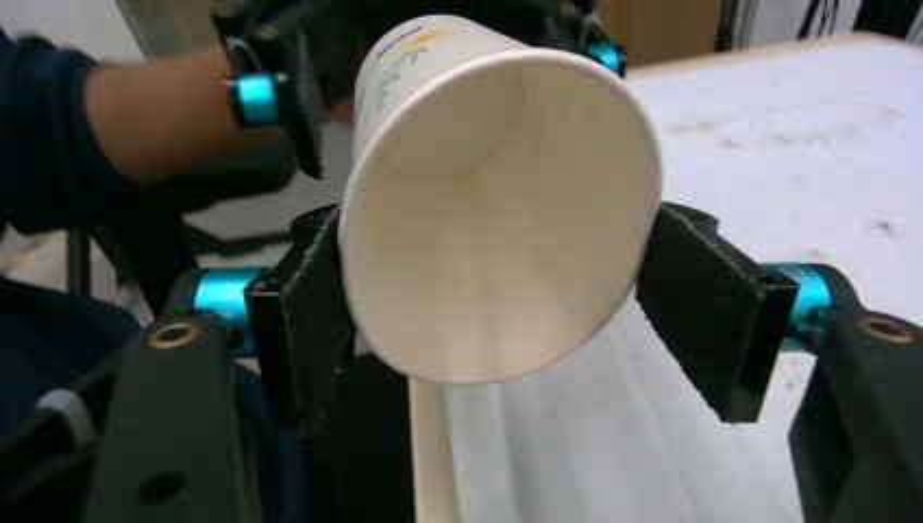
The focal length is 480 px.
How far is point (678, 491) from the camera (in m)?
0.168
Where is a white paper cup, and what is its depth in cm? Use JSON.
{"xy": [501, 201], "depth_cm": 14.0}
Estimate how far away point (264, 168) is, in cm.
37.0
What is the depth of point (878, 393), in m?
0.054
